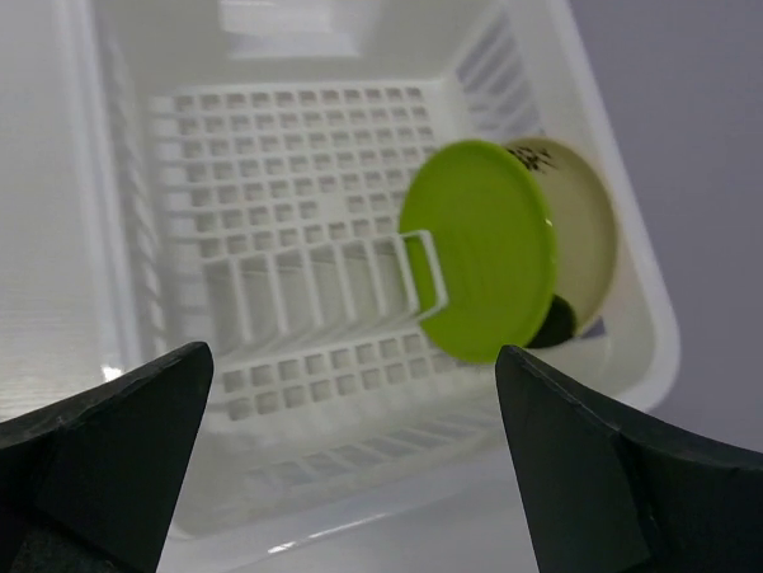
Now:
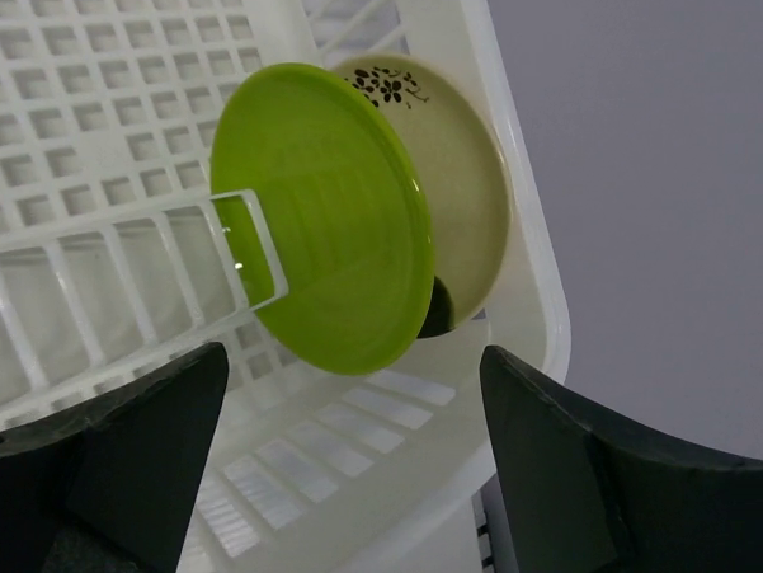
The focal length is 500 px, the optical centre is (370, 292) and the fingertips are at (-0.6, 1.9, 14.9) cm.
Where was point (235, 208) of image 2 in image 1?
[413, 246]
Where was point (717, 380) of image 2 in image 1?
out of view
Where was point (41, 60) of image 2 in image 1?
[305, 151]
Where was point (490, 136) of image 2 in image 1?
[605, 190]
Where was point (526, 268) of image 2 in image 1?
[637, 288]
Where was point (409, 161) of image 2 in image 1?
[546, 205]
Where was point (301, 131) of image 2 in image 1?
[467, 185]
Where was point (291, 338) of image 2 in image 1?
[448, 338]
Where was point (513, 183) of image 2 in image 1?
[622, 222]
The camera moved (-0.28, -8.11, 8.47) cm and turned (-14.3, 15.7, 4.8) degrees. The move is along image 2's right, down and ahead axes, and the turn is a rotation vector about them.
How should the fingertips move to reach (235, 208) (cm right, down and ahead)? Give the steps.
Same point in image 1: (413, 246)
Lens distortion: small
With the camera's turn undone = (413, 246) rotated by (14.3, -15.7, -4.8) degrees = (263, 114)
Shift in y = 114 − 208 = -94 px
Pixels from centre = 114 − 292 = -178 px
Depth = (focal length × move down − pixels from centre × move ahead) ÷ shift = (500 × (-8.11) − (-178) × 8.47) ÷ (-94) = (-4055 − (-1507.66)) ÷ (-94) = -2547.34 ÷ (-94) = 27.1 cm
Right of the camera = (x − centre x) × depth ÷ focal length = (235 − 370) × 27.1 ÷ 500 = -7.3 cm
Down from the camera = (y − centre y) × depth ÷ focal length = (208 − 292) × 27.1 ÷ 500 = -4.6 cm
Offset = (right, down, depth) − fingertips = (-7.3, -4.6, 27.1) − (-0.6, 1.9, 14.9) = (-6.7, -6.5, 12.2) cm
Between the fingers? no
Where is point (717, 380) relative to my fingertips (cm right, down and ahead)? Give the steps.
Same point in image 1: out of view, so can't triangulate
Depth by eye ≈ 28.0 cm
Right of the camera ≈ 19.7 cm
Down from the camera ≈ 5.0 cm
Offset = (right, down, depth) − fingertips = (19.7, 5.0, 28.0) − (-0.6, 1.9, 14.9) = (20.3, 3.1, 13.1) cm
Between the fingers? no
